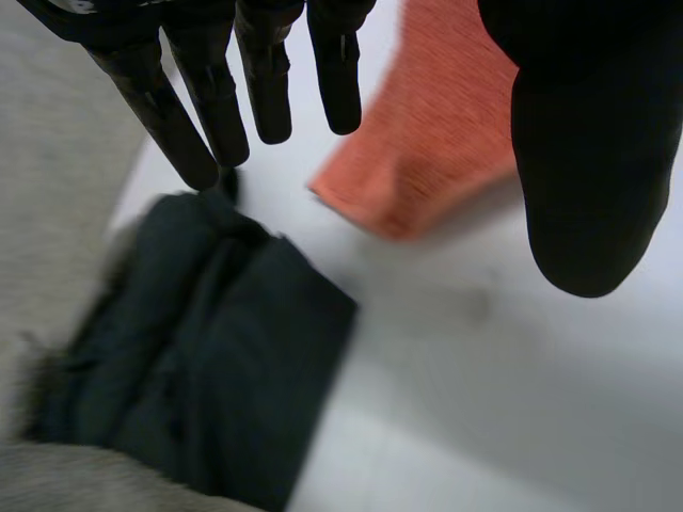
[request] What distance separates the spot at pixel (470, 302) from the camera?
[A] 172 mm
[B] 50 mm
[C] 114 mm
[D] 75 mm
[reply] [A] 172 mm
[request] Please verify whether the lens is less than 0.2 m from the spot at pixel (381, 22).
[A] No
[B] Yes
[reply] [A] No
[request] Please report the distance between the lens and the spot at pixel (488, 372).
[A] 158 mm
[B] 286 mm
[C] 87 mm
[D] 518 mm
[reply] [A] 158 mm
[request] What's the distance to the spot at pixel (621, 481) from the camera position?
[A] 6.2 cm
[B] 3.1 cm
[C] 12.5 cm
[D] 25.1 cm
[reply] [C] 12.5 cm
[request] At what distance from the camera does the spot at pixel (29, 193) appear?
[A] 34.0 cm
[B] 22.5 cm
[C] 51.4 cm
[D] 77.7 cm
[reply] [C] 51.4 cm
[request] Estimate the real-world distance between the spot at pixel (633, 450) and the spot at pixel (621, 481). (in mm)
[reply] 10 mm
